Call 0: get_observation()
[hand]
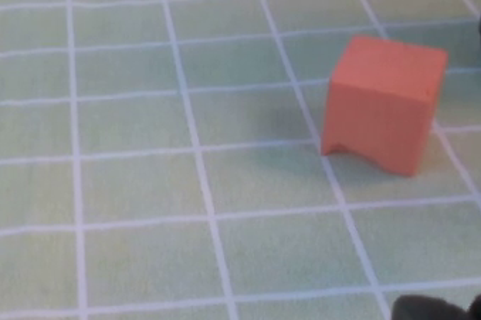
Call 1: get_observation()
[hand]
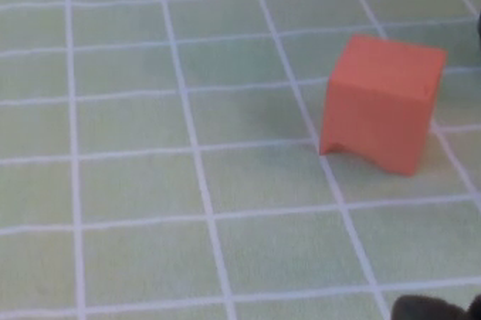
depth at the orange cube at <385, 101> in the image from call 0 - 30.4 cm
